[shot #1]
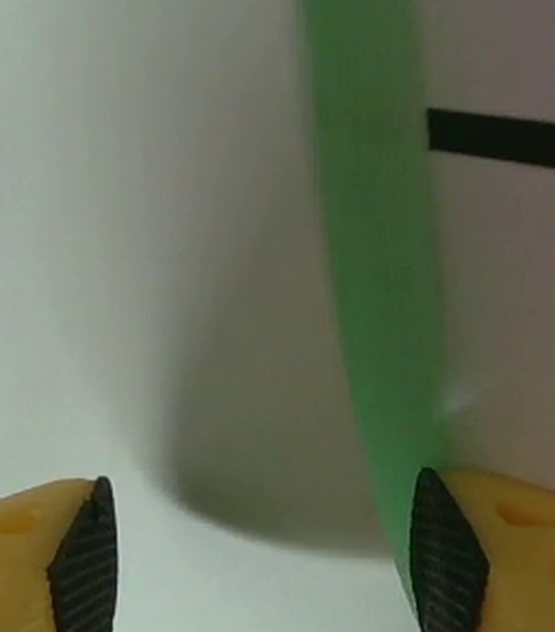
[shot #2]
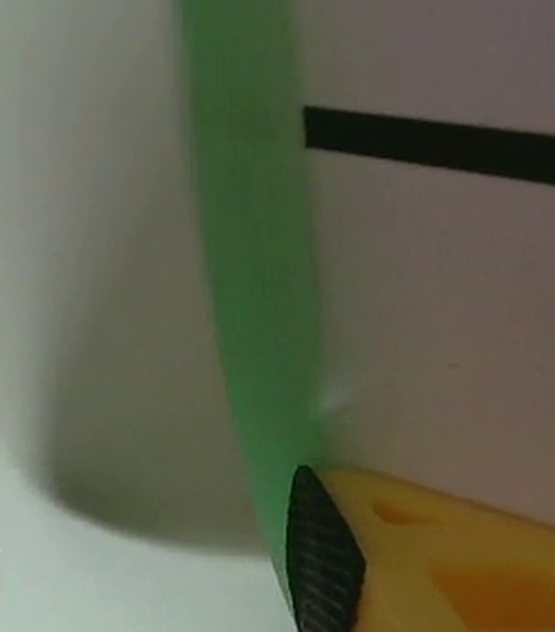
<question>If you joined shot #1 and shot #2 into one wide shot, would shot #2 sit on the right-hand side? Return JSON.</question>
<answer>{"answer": "yes"}</answer>
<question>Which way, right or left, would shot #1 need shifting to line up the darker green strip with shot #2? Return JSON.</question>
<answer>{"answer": "left"}</answer>
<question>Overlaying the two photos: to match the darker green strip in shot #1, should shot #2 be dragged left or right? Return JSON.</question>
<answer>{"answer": "right"}</answer>
